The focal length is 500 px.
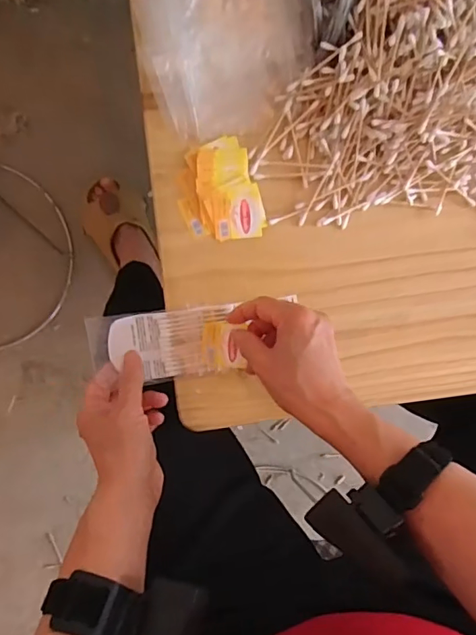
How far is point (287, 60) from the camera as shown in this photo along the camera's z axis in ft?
1.50

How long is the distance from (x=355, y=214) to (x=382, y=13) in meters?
0.15

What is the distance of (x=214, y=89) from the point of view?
45.7cm

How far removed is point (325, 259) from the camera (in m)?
0.47

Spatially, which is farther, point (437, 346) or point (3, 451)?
point (3, 451)

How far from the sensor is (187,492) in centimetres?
45.9

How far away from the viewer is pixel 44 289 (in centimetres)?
90.3

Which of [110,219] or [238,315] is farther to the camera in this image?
[110,219]

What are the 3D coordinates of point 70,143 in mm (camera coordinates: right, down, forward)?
(-305, -310, 951)

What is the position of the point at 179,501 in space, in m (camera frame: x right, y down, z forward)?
(-0.055, 0.174, 0.449)

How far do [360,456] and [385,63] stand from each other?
31.7 centimetres

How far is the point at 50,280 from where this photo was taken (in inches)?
35.56

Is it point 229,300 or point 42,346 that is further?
point 42,346

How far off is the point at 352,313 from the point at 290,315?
0.11 meters

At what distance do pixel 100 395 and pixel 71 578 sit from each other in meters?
0.16

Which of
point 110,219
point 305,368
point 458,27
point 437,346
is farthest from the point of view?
point 110,219

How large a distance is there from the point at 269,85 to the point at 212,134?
0.06 m

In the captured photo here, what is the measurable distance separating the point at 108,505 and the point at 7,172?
75.6 centimetres

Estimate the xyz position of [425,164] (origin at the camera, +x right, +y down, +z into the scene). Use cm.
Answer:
(16.9, -13.5, 46.5)

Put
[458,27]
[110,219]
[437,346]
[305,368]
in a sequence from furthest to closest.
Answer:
[110,219]
[437,346]
[458,27]
[305,368]

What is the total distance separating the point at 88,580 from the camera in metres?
0.30

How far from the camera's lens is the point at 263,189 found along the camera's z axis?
465mm

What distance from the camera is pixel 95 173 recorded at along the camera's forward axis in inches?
37.60
